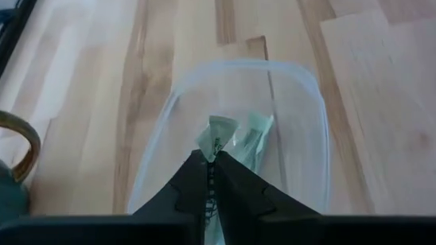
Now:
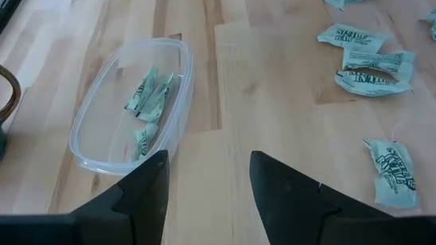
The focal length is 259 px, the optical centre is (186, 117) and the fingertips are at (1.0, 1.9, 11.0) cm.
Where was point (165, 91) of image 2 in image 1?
[260, 143]
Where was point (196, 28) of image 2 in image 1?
[288, 26]
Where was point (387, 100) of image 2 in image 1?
out of view
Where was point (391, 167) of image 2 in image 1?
out of view
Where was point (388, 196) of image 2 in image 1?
out of view
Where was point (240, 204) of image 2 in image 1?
out of view
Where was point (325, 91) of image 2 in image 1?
out of view
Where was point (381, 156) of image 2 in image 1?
out of view
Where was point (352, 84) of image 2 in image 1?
out of view
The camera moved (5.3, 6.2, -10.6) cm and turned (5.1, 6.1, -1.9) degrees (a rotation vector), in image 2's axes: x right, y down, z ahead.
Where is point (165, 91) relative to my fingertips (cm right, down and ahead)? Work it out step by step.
In image 1: (260, 143)
Lens distortion: small
Corrected for the turn = (260, 143) rotated by (-5.1, -6.1, 1.9) degrees = (230, 168)
Shift in y = 168 − 91 = 77 px
Pixels from centre = 168 − 117 = 51 px
Depth = (focal length × move down − pixels from centre × move ahead) ÷ shift = (259 × 6.2 − 51 × (-10.6)) ÷ 77 = (1605.8 − (-540.6)) ÷ 77 = 2146.4 ÷ 77 = 27.9 cm
Right of the camera = (x − centre x) × depth ÷ focal length = (165 − 186) × 27.9 ÷ 259 = -2.3 cm
Down from the camera = (y − centre y) × depth ÷ focal length = (91 − 117) × 27.9 ÷ 259 = -2.8 cm
Offset = (right, down, depth) − fingertips = (-2.3, -2.8, 27.9) − (1.0, 1.9, 11.0) = (-3.3, -4.7, 16.9) cm
Between the fingers? no
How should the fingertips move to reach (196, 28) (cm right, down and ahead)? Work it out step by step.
In image 1: (288, 26)
Lens distortion: small
Corrected for the turn = (288, 26) rotated by (-5.1, -6.1, 1.9) degrees = (258, 57)
Shift in x = 258 − 196 = 62 px
Pixels from centre = 258 − 186 = 72 px
Depth = (focal length × move right − pixels from centre × move ahead) ÷ shift = (259 × 5.3 − 72 × (-10.6)) ÷ 62 = (1372.7 − (-763.2)) ÷ 62 = 2135.9 ÷ 62 = 34.5 cm
Right of the camera ≈ 1.2 cm
Down from the camera ≈ -11.9 cm
Offset = (right, down, depth) − fingertips = (1.2, -11.9, 34.5) − (1.0, 1.9, 11.0) = (0.2, -13.8, 23.5) cm
Between the fingers? no
